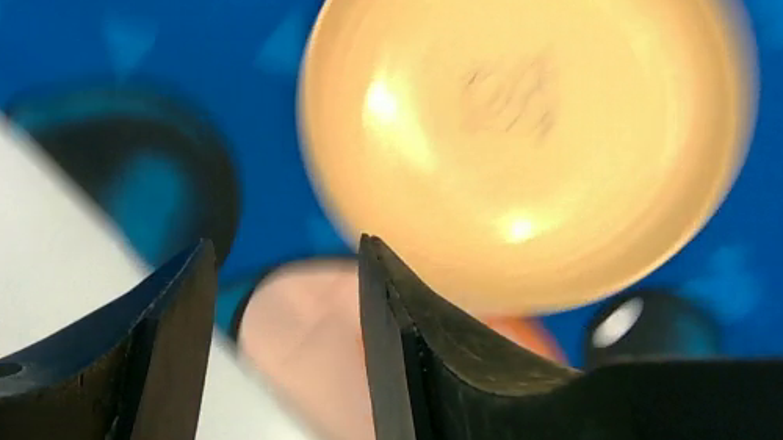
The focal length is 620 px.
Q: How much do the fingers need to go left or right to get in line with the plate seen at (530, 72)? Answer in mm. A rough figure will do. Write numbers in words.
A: Right by one hundred thirteen millimetres
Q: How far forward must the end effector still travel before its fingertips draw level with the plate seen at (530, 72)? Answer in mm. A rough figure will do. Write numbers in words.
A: One hundred forty-six millimetres
